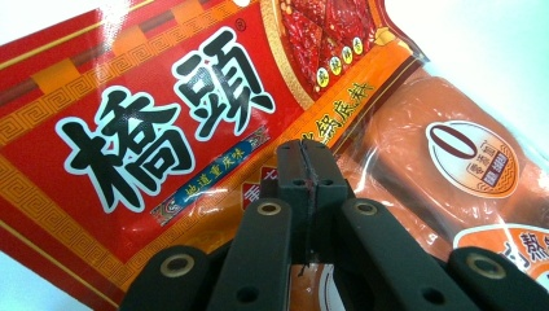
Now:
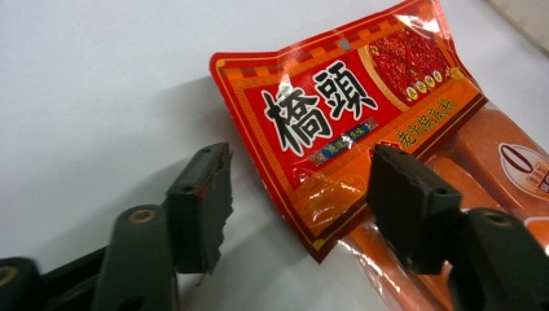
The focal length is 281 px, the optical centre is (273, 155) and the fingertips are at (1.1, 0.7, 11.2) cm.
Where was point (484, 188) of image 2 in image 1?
[396, 196]
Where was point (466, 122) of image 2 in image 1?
[377, 111]
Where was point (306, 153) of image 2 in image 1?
[148, 205]
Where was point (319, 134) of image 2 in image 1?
[173, 170]
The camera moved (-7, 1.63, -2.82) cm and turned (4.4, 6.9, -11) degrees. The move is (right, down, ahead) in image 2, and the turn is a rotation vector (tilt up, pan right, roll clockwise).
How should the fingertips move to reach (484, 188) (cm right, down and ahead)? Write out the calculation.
In image 1: (396, 196)
Lens distortion: small
Without the rotation = (396, 196) rotated by (-4.4, -6.9, 11) degrees = (348, 235)
Parallax in x = 348 - 484 = -136 px
Pixels from centre = 348 - 273 = 75 px
Depth = (focal length * move right - pixels from centre * move ahead) / parallax = (281 * (-7) - 75 * (-2.82)) / (-136) = (-1967 - (-211.5)) / (-136) = -1755.5 / (-136) = 12.9 cm
Right of the camera = (x - centre x) * depth / focal length = (484 - 273) * 12.9 / 281 = 9.7 cm
Down from the camera = (y - centre y) * depth / focal length = (188 - 155) * 12.9 / 281 = 1.5 cm
From the fingertips = (right, down, depth) - fingertips = (9.7, 1.5, 12.9) - (1.1, 0.7, 11.2) = (8.6, 0.8, 1.7) cm
Between the fingers? no
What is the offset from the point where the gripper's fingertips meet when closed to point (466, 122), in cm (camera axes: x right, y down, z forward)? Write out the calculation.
In image 1: (377, 111)
Lens distortion: small
Without the rotation = (377, 111) rotated by (-4.4, -6.9, 11) degrees = (344, 151)
Parallax in x = 344 - 466 = -122 px
Pixels from centre = 344 - 273 = 71 px
Depth = (focal length * move right - pixels from centre * move ahead) / parallax = (281 * (-7) - 71 * (-2.82)) / (-122) = (-1967 - (-200.22)) / (-122) = -1766.78 / (-122) = 14.5 cm
Right of the camera = (x - centre x) * depth / focal length = (466 - 273) * 14.5 / 281 = 10.0 cm
Down from the camera = (y - centre y) * depth / focal length = (122 - 155) * 14.5 / 281 = -1.7 cm
From the fingertips = (right, down, depth) - fingertips = (10.0, -1.7, 14.5) - (1.1, 0.7, 11.2) = (8.9, -2.4, 3.3) cm
Between the fingers? no
